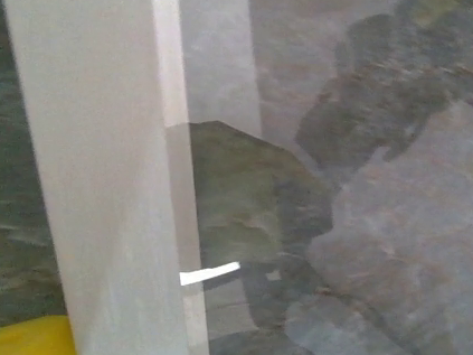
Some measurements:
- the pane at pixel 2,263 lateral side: left
